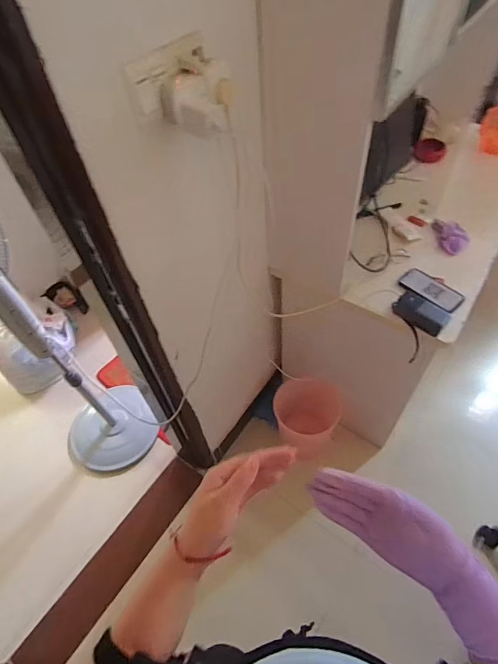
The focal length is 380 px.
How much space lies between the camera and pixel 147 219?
2.483 ft

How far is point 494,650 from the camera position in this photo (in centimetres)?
34.4

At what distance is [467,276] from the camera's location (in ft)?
3.639

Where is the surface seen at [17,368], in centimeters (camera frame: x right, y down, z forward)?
(-113.5, 18.0, 187.6)

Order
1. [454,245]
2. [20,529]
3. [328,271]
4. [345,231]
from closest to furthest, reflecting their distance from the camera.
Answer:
[345,231], [328,271], [454,245], [20,529]

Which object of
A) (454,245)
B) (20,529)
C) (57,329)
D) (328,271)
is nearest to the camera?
(328,271)

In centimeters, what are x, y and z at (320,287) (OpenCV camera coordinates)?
(21.5, -13.4, 114.2)

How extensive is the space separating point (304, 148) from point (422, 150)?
0.911m

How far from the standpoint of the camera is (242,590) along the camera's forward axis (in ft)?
4.706

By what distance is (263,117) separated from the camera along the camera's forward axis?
2.774 ft

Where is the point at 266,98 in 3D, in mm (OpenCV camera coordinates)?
(38, -498, 814)

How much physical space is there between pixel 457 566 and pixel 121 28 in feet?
2.517

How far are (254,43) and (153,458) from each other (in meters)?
1.461

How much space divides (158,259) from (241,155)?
27.4 centimetres

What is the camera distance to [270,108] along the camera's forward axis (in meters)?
0.825

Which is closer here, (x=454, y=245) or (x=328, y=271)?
(x=328, y=271)

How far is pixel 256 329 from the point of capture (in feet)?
4.238

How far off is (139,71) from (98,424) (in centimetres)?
152.5

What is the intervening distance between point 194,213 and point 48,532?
1.463 m

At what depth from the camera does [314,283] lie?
45.19 inches

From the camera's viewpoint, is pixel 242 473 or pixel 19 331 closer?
pixel 242 473

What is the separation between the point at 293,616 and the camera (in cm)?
135.9
